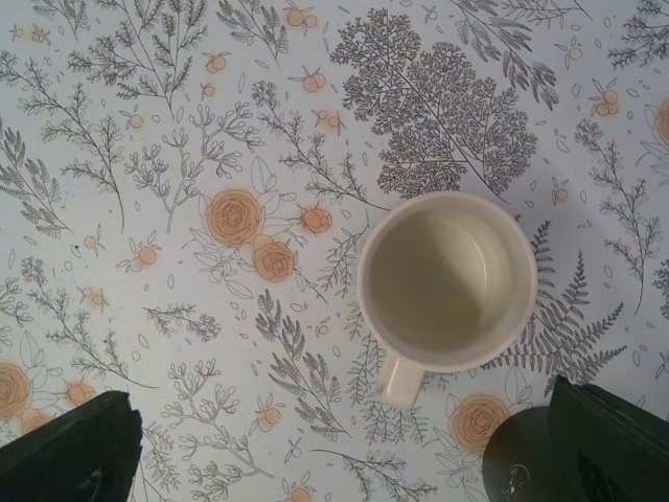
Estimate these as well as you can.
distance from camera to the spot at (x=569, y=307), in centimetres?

29 cm.

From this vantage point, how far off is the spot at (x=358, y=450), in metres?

0.30 m.

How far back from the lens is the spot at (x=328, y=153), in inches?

12 in.

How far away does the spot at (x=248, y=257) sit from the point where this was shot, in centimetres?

31 cm.

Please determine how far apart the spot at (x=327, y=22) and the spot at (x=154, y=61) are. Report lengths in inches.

5 in.

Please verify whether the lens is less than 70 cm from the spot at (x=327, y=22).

Yes.

